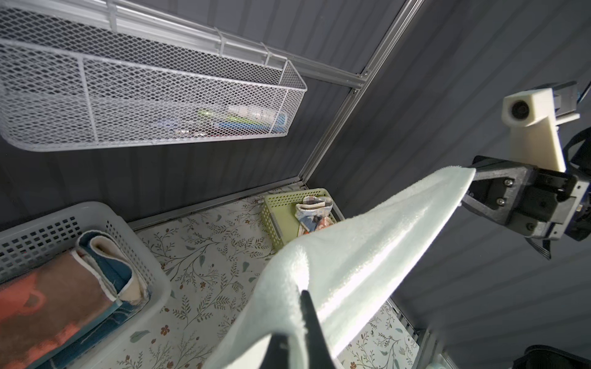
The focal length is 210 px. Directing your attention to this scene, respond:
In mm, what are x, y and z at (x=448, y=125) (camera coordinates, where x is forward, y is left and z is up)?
(586, -430, 157)

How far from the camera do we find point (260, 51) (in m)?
0.40

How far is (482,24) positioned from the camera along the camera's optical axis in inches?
19.75

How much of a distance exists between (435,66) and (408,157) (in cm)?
24.6

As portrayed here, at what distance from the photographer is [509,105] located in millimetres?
232

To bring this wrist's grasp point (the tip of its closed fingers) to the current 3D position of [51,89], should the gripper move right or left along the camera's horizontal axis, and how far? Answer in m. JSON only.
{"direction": "left", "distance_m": 0.227}

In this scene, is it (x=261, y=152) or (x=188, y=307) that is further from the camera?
(x=261, y=152)

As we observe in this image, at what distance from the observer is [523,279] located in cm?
53.7

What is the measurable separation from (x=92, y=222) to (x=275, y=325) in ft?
1.82

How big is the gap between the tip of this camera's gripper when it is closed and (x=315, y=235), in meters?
0.04

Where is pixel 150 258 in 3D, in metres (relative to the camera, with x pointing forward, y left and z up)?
(0.414, 0.290, -0.139)

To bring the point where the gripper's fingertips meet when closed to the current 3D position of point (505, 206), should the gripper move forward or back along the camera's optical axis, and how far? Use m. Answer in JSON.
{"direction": "forward", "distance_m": 0.136}

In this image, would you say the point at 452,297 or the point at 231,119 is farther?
the point at 452,297

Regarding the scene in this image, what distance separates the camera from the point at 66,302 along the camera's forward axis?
365 mm

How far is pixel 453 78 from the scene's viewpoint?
0.56 m

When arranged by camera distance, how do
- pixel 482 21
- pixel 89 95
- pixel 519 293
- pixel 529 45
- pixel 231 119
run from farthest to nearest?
pixel 519 293
pixel 482 21
pixel 529 45
pixel 231 119
pixel 89 95

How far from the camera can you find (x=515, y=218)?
0.23 meters

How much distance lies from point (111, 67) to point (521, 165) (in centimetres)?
43.7

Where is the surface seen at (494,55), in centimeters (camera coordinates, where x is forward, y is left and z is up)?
(49.8, -47.8, 29.2)

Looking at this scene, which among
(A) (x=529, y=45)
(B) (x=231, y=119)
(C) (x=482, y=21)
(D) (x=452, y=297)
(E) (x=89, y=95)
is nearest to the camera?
(E) (x=89, y=95)

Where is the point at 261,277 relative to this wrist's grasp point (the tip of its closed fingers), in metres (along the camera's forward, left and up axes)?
(0.002, 0.015, 0.011)

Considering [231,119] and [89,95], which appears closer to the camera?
[89,95]

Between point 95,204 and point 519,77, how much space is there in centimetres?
96.9

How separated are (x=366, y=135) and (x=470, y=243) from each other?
1.447 feet

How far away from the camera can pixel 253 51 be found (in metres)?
0.40

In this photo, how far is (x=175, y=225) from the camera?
582mm

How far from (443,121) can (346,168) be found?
13.72 inches
